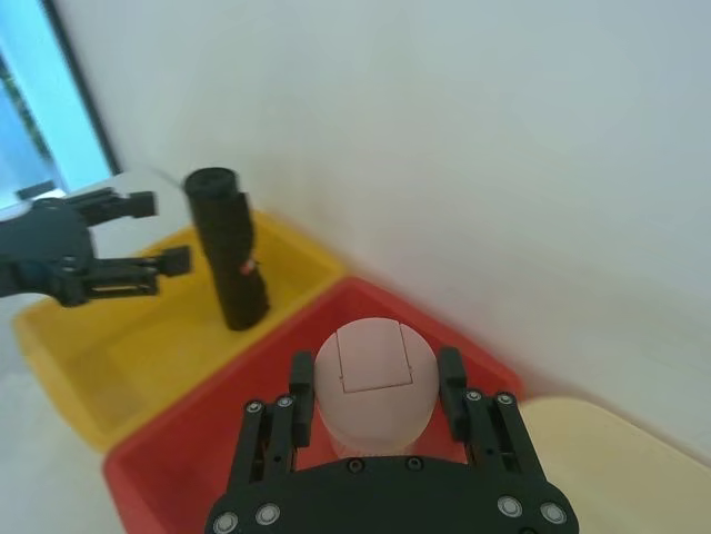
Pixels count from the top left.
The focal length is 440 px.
Depth reading at the surface at (322, 482), in cm? 10.7
Depth reading at the pink-lidded jar at (374, 379), in cm? 16.3
Depth reading at the red bin at (206, 461), in cm? 32.8
